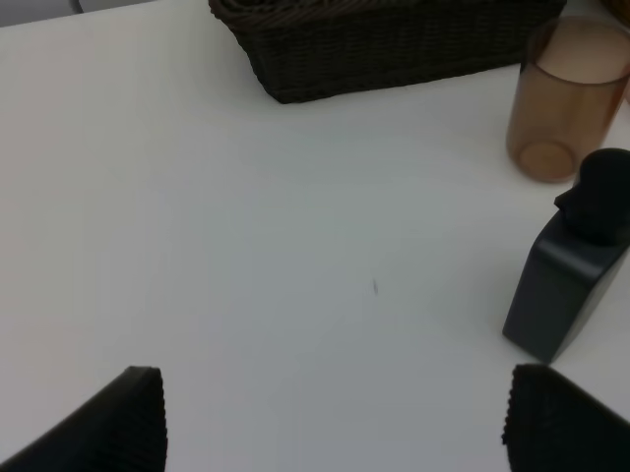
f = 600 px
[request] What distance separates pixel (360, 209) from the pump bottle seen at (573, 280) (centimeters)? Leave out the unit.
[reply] 17.6
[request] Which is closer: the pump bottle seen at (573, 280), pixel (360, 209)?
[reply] pump bottle seen at (573, 280)
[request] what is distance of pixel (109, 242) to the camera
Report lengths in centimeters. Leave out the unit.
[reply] 41.4
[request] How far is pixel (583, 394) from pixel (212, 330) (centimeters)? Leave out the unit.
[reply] 29.2
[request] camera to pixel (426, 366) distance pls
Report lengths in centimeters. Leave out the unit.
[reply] 35.4
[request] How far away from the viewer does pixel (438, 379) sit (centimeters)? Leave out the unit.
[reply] 35.0
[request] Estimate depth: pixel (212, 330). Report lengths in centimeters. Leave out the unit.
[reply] 37.2
